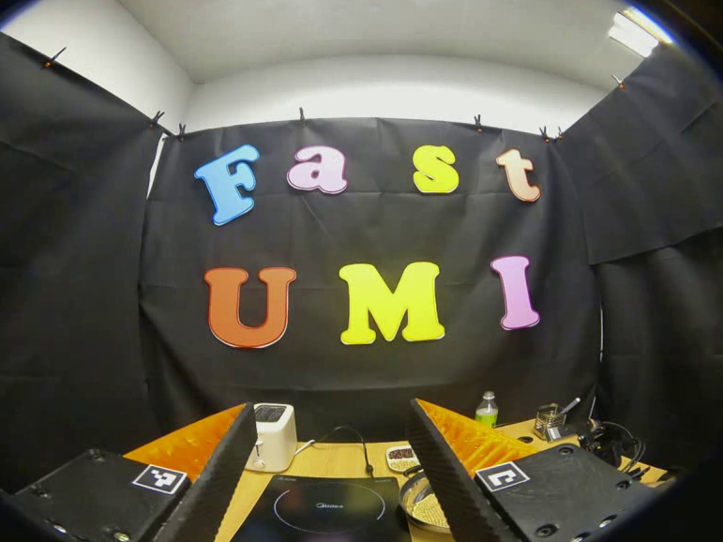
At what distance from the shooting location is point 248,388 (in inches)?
33.55

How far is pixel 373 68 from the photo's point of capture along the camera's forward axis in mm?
1737

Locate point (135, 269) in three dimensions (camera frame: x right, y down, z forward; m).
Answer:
(-0.784, -0.009, 0.831)

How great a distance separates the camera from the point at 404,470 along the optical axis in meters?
0.56

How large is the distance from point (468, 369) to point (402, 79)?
2.05 meters

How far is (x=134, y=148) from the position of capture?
0.82 meters

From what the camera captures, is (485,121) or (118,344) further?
(485,121)

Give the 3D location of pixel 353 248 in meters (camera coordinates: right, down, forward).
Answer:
(-0.027, -0.085, 0.970)

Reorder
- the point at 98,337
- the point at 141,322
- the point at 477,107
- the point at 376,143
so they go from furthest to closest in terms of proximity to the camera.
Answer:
the point at 477,107 > the point at 376,143 > the point at 141,322 > the point at 98,337

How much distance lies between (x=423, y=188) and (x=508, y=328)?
0.63m

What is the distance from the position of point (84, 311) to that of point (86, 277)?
12.0cm

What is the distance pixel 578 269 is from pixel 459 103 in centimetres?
138.0

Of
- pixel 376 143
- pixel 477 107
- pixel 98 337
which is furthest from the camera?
pixel 477 107

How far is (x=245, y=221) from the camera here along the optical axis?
0.96 meters

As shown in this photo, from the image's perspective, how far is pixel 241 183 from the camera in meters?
0.98

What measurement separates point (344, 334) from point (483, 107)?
1.80m

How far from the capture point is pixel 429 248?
0.99 m

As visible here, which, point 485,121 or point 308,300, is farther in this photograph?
point 485,121

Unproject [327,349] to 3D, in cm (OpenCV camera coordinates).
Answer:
(-10.3, 27.7, 90.0)

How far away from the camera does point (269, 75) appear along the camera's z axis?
69.76 inches

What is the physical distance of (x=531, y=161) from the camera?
108.8 cm

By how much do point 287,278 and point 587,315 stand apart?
3.804 feet
